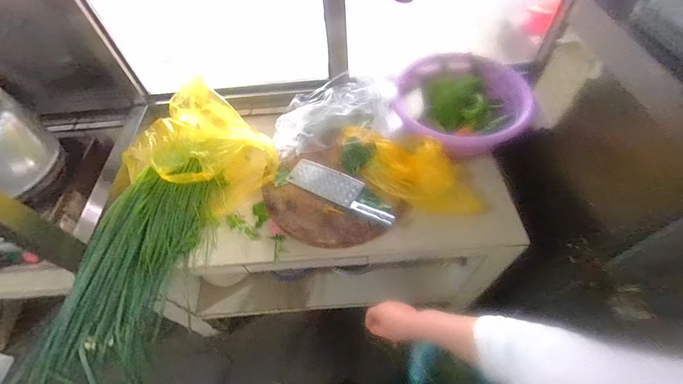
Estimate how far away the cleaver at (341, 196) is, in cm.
79.8
